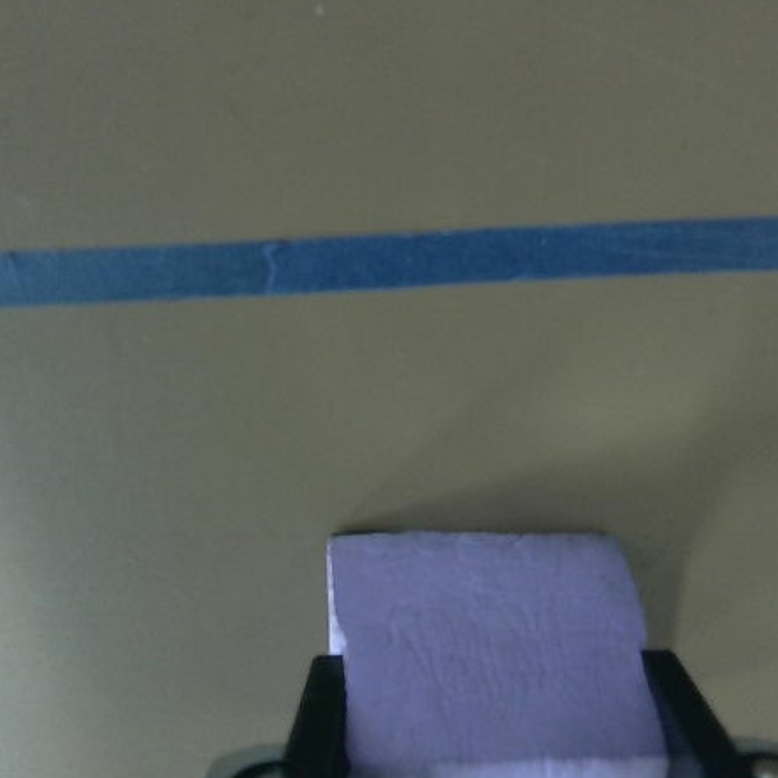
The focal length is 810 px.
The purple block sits 15.0cm from the camera.
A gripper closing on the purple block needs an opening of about 5.6cm.
